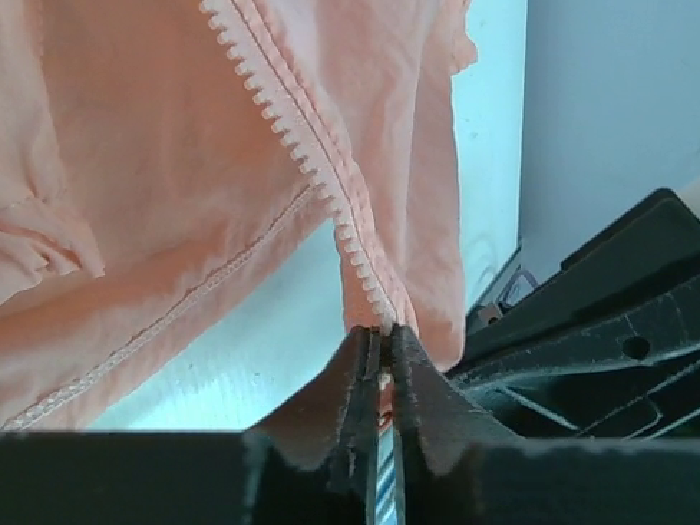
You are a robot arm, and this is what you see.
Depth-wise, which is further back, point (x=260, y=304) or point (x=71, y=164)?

point (x=260, y=304)

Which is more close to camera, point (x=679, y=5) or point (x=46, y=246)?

point (x=46, y=246)

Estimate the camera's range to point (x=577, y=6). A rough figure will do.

627 mm

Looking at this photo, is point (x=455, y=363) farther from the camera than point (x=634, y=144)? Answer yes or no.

no

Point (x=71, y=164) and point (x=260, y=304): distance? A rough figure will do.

102 mm

